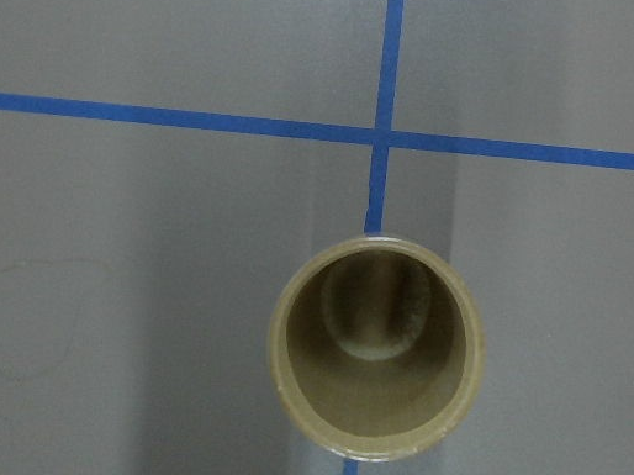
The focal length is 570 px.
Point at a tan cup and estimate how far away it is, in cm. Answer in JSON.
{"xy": [376, 348], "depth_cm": 33.0}
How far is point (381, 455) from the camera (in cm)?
20.4
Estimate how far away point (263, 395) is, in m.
0.337
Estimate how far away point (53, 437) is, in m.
0.333
